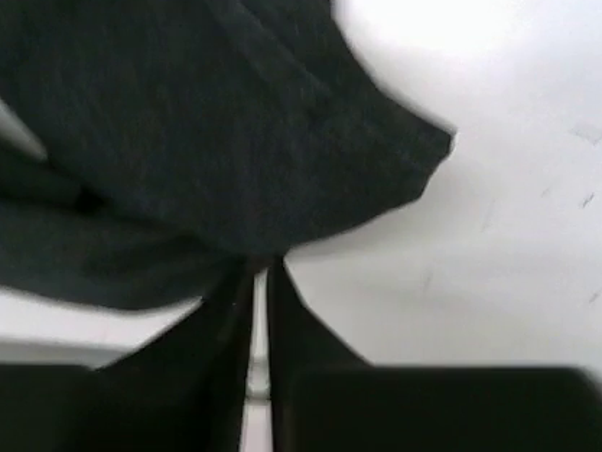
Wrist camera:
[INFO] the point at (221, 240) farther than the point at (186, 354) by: 19 centimeters
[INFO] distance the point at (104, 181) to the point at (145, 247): 4 centimeters
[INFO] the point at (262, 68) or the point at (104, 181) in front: the point at (262, 68)
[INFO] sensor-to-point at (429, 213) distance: 32 centimeters
